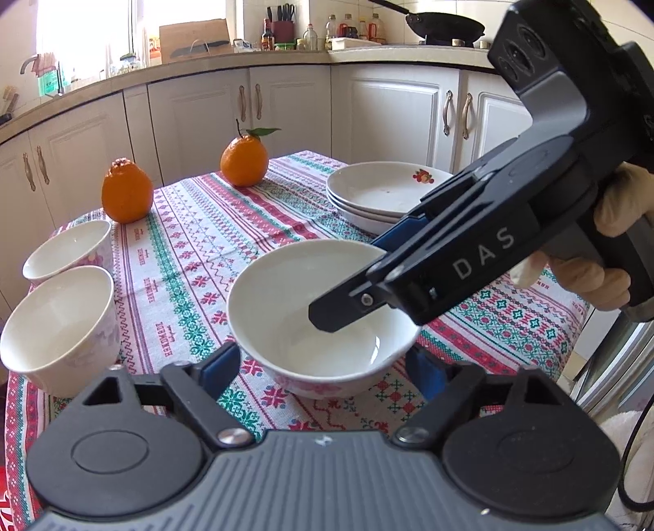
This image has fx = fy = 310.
[request] Locate a plain white bowl and estimate the distance from the camera (centimetres). Write 'not visible' for anything that's not in the picture.
[reply] column 285, row 302, 19.0 centimetres
[request] The point at column 411, row 289 is less than 4.6 centimetres from camera, true? Answer yes or no.
[reply] No.
